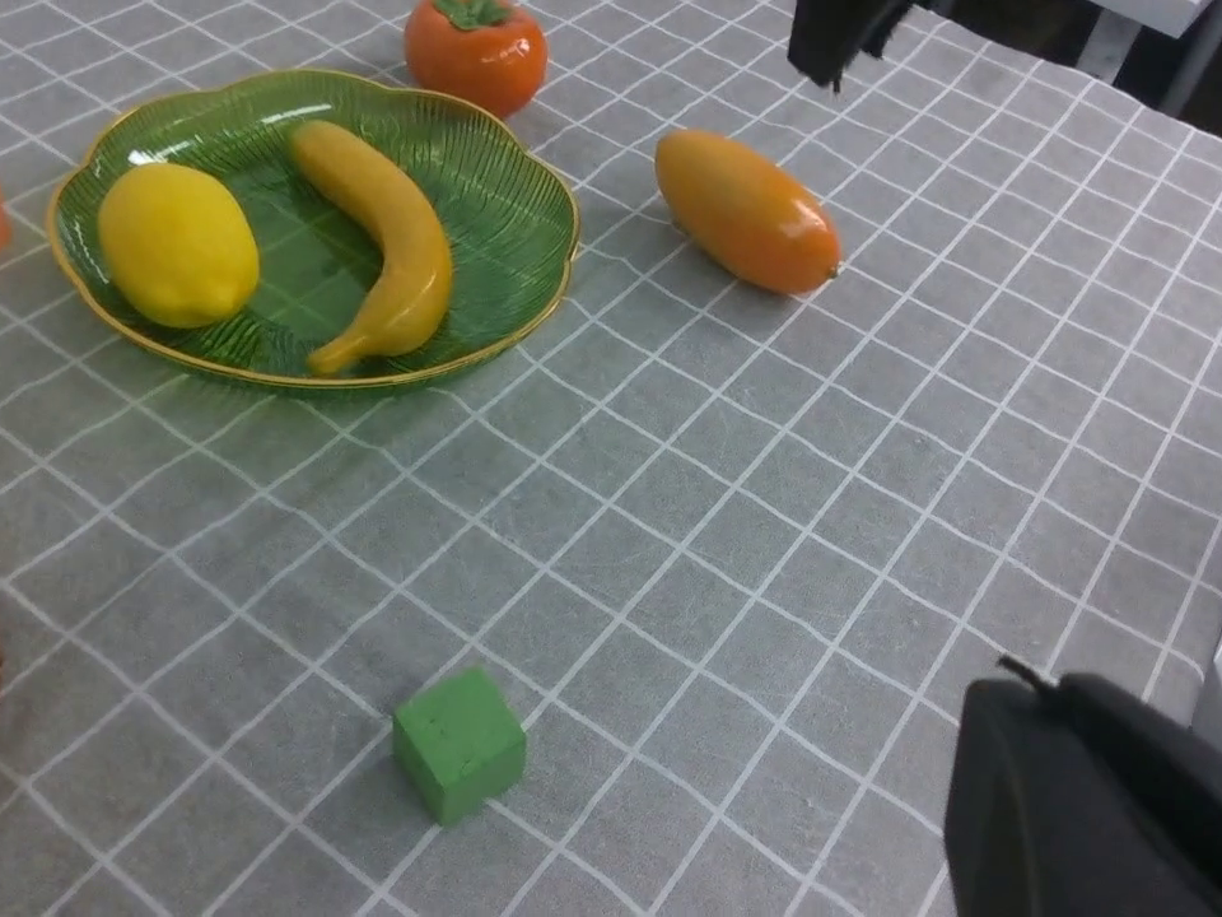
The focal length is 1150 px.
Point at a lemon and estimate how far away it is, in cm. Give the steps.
Pixel: (177, 237)
Endpoints: (148, 163), (206, 325)
Span in the image = sqrt((206 - 148)**2 + (325 - 163)**2) = 172 px
True span ~ 7.7 cm
Distance from the camera = focal length * true span / span in the image = 1150 * 7.7 / 172 = 51.5 cm
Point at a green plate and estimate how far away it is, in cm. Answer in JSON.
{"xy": [217, 131], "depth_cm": 60.3}
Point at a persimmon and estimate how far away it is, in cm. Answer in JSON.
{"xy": [476, 46], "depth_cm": 64.4}
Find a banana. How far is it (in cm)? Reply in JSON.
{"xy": [353, 173], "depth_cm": 58.4}
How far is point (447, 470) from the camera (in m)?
0.503
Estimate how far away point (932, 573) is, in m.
0.502
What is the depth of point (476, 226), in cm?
60.0
